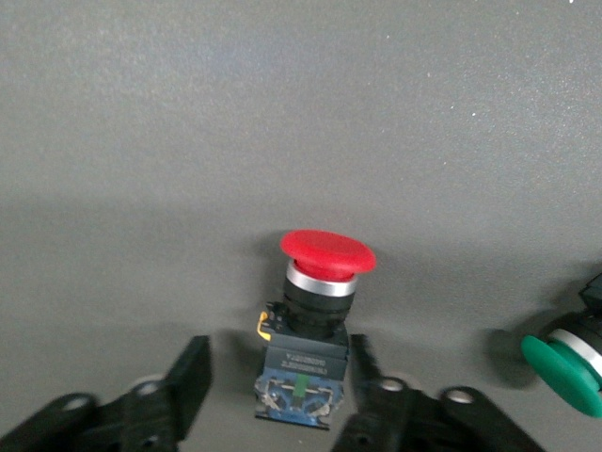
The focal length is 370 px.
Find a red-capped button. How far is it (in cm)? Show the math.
Pixel: (329, 256)
Opposite edges: (280, 244), (373, 268)
Apparent span = sqrt((373 - 280)**2 + (268 - 244)**2) = 96 px
Actual span ~ 3.6 cm
Depth = focal length * actual span / apparent span = 370 * 3.6 / 96 = 13.9 cm
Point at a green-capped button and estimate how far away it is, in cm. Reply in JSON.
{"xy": [561, 367], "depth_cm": 14.9}
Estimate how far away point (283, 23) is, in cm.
15.0
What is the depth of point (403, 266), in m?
0.168
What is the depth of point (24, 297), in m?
0.168
